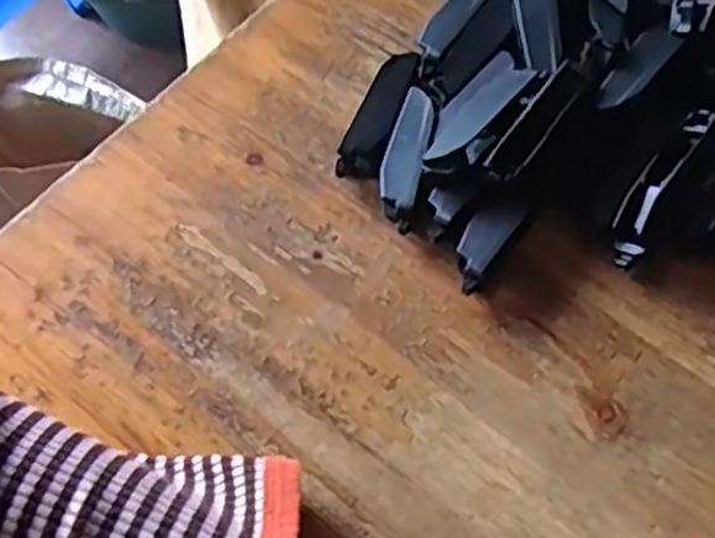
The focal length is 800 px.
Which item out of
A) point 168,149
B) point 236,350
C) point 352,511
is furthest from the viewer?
point 168,149

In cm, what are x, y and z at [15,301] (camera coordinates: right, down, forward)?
(-15.1, 1.4, 35.2)

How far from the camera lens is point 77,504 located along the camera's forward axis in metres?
0.254

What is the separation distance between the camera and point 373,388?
0.328 metres

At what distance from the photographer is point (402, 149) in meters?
0.361

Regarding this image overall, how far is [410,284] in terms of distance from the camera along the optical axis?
0.349m

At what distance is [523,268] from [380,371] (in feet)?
0.255

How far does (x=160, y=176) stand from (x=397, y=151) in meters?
0.115

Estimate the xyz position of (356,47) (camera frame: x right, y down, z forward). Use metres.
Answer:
(-0.001, -0.114, 0.412)

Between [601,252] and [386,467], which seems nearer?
[386,467]

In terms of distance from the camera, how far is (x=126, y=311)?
348 millimetres

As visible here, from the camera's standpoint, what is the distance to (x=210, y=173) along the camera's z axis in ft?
1.247

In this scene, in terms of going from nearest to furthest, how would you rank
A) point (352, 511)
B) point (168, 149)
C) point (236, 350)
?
point (352, 511) < point (236, 350) < point (168, 149)

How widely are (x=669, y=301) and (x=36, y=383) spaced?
27.1cm

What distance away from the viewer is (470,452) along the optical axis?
0.316 meters

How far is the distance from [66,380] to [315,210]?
13.2 cm

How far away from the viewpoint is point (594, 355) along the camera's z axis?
1.089 ft

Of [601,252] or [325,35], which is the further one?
[325,35]

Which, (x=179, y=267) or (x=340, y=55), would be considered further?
(x=340, y=55)

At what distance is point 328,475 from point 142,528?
8.1 centimetres

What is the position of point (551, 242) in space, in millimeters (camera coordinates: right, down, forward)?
(85, -12, 351)

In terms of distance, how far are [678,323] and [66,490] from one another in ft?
0.814

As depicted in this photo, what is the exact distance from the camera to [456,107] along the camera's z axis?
36.9 centimetres
